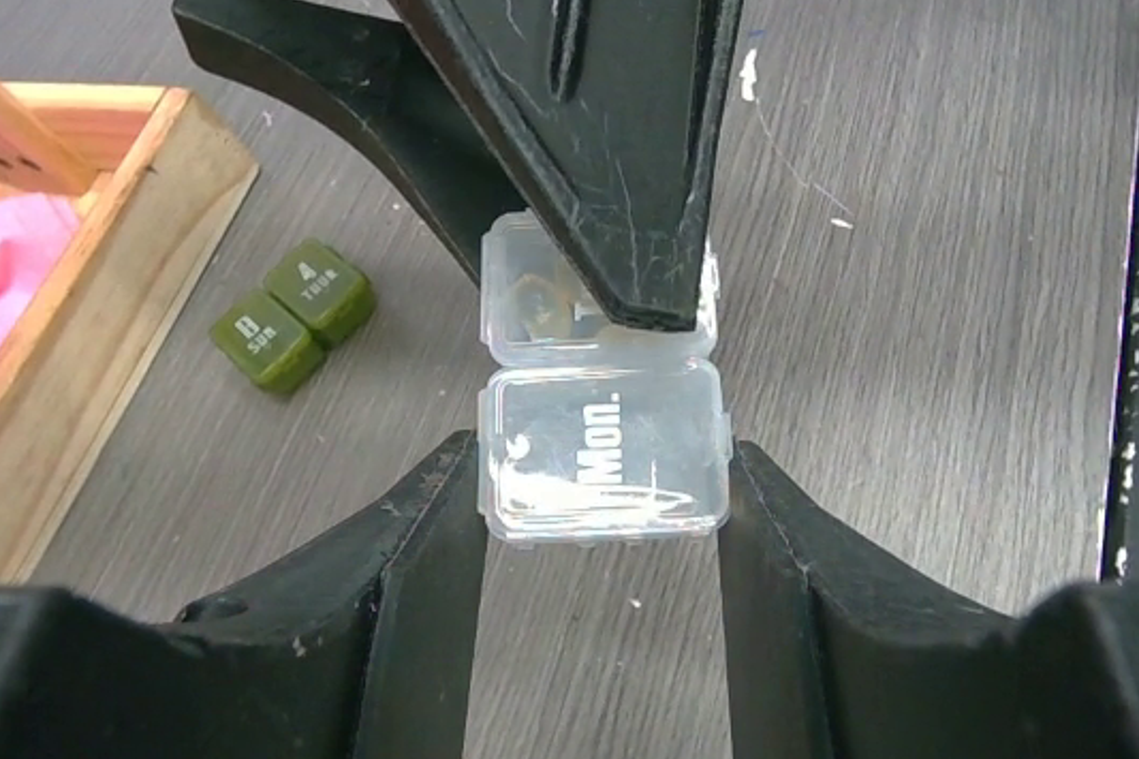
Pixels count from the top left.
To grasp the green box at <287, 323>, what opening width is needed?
About 2.9 centimeters.

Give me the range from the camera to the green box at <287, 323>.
32.4 centimeters, roughly.

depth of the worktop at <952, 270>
It's about 29.4 centimeters away.

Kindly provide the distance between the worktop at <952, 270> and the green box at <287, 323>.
I'd say 24.8 centimeters.

